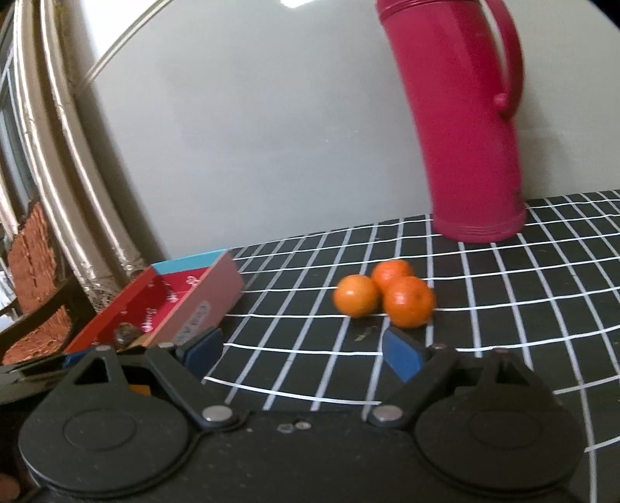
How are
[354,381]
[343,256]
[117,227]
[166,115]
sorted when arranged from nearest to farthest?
[354,381] < [343,256] < [166,115] < [117,227]

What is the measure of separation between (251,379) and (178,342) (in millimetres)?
86

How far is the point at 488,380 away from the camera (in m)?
0.064

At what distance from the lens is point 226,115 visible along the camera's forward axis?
0.446 meters

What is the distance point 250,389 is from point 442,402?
0.200 meters

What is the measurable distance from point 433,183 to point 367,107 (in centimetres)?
15.5

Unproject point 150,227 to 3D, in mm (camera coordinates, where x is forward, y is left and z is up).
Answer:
(668, 392, 94)

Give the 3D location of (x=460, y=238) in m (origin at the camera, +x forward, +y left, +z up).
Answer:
(0.299, -0.185, 0.030)

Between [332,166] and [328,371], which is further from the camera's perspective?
[332,166]

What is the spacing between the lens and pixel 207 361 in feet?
0.362

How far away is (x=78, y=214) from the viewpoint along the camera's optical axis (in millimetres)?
551

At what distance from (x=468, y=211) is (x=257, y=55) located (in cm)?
38.7

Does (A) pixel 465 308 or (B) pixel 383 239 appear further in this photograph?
(B) pixel 383 239

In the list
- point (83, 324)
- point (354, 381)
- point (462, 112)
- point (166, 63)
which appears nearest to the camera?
point (354, 381)

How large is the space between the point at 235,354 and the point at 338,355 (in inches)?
4.15

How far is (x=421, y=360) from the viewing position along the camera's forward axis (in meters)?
0.089

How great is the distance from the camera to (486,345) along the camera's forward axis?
177 mm

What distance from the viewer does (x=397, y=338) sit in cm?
11.0

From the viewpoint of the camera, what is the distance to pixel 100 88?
0.488m

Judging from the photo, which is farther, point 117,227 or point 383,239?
point 117,227

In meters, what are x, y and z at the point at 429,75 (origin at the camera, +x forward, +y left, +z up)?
(0.224, -0.129, 0.191)

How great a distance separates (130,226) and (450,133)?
74.7 cm

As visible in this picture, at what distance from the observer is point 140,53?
16.31 inches
